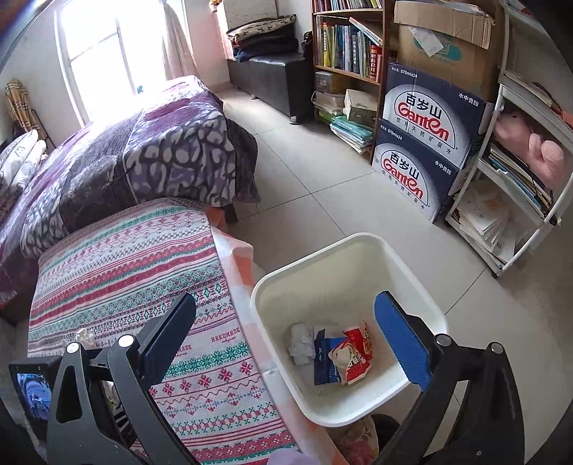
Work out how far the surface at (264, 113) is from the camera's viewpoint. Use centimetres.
about 132 centimetres

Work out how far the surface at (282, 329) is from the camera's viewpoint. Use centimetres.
about 45 centimetres

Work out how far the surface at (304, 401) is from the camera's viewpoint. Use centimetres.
about 20 centimetres

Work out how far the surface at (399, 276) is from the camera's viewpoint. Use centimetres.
about 30 centimetres

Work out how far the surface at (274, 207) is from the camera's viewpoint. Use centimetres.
about 76 centimetres

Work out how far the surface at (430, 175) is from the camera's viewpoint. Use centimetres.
about 59 centimetres

